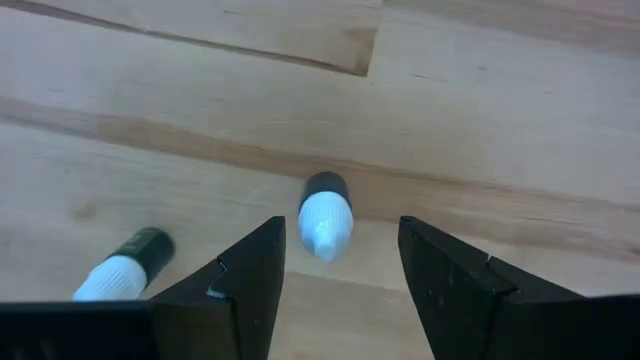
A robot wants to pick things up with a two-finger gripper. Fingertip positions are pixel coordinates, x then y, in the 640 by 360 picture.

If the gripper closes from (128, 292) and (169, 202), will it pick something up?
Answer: Yes

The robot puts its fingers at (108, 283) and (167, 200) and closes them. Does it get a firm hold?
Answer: Yes

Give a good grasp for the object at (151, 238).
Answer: [[103, 221], [196, 274]]

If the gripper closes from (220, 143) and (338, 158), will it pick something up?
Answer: No

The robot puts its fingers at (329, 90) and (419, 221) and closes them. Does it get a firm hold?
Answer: No

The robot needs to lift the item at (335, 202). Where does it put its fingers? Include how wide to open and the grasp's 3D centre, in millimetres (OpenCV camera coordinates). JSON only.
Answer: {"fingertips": [[273, 196], [378, 201]], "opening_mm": 40, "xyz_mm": [3, 8, 125]}

